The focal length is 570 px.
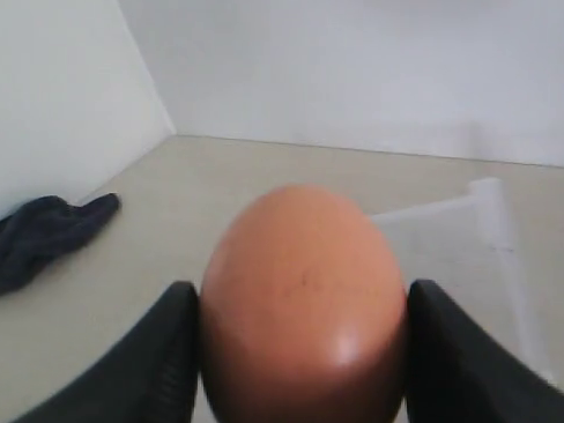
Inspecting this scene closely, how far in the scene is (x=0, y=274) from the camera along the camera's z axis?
68.5cm

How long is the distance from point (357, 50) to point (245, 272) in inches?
21.58

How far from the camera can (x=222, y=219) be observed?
0.68 m

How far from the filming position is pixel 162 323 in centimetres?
10.1

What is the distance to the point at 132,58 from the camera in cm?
84.6

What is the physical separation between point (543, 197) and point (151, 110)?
23.66 inches

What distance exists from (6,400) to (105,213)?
0.27 m

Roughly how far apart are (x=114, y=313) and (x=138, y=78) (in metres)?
0.41

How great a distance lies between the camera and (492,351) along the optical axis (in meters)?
0.09

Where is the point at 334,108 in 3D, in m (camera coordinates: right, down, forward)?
(0.064, -0.127, 0.687)

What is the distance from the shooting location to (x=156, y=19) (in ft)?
2.61

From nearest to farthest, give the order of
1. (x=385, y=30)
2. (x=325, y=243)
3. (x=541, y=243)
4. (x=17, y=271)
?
(x=325, y=243) < (x=541, y=243) < (x=385, y=30) < (x=17, y=271)

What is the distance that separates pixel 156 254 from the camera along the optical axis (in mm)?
656

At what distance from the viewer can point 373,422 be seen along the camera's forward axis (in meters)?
0.10

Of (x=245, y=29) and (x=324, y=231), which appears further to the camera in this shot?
(x=245, y=29)

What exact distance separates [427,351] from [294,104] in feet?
2.13

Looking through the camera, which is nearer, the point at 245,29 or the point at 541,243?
the point at 541,243

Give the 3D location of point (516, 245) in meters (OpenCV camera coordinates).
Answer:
(0.197, 0.029, 0.477)

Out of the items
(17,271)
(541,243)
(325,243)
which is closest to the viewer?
(325,243)

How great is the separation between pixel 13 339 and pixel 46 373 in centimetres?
9.0

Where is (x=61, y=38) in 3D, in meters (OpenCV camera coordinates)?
(-0.292, -0.230, 0.760)

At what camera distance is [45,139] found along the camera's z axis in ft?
2.54
